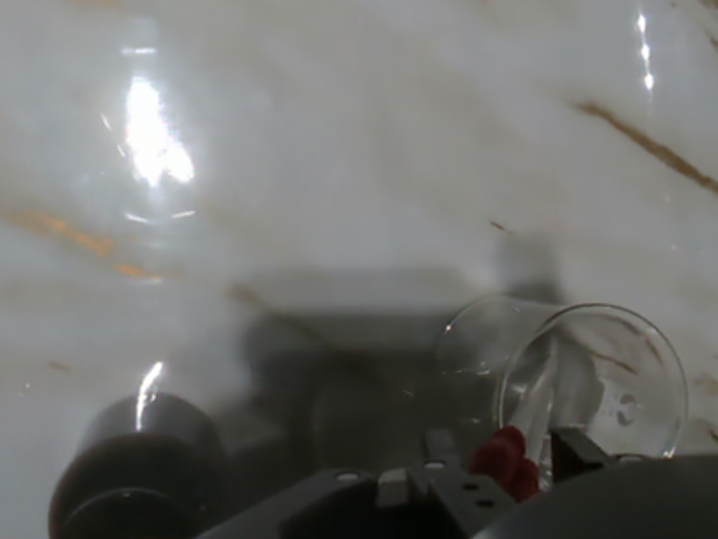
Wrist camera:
**Depth of the point at (x=506, y=249) from the viewer? Report lengths in cm.**
35.8 centimetres.

**If I'm looking through this camera, how far away is the point at (x=647, y=337)? Report lengths in cm.**
37.4 centimetres.

**How far is the point at (x=112, y=197) from where the picture was taken? Report lengths in cm.**
32.4 centimetres.

**Need depth of the point at (x=511, y=380) from the camera. Report lengths in cm.**
36.1 centimetres.

